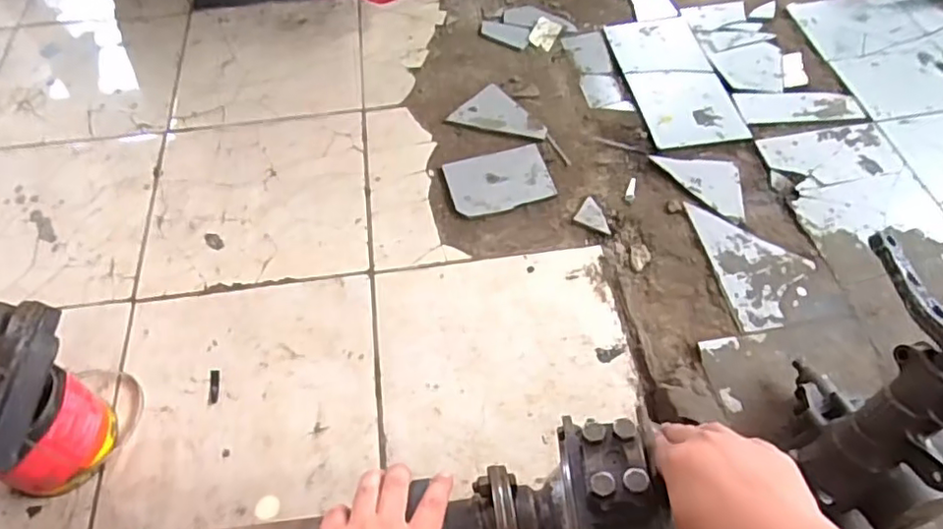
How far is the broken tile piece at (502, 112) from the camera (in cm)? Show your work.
Edges: (447, 116), (545, 138)
True span ≈ 20.0 cm
Apparent span = sqrt((545 - 447)^2 + (138 - 116)^2) = 100 px
Focal length ≈ 620 px
Distance from the camera = focal length * true span / apparent span = 620 * 20.0 / 100 = 124.0 cm
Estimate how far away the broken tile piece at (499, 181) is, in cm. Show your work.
Edges: (449, 194), (549, 172)
True span ≈ 18.9 cm
Apparent span = sqrt((549 - 449)^2 + (194 - 172)^2) = 102 px
Distance from the camera = focal length * true span / apparent span = 620 * 18.9 / 102 = 114.9 cm
